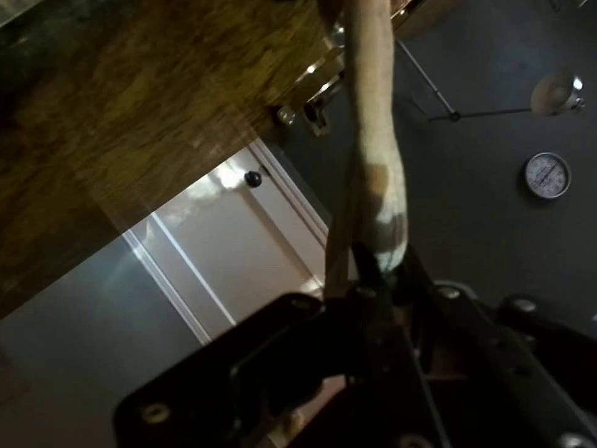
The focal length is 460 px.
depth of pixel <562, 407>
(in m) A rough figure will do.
The depth of pixel <562, 407> is 0.08 metres.
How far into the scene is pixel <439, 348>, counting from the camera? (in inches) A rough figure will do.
Pixel <439, 348> is at a depth of 5 inches.
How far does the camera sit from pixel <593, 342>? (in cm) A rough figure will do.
Measured from the camera, pixel <593, 342> is 10 centimetres away.
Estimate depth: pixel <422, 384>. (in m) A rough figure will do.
Pixel <422, 384> appears at a camera distance of 0.08 metres.
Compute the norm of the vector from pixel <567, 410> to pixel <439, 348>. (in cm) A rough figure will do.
In the real scene, pixel <567, 410> and pixel <439, 348> are separated by 5 centimetres, point to point.
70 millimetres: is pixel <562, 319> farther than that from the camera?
yes
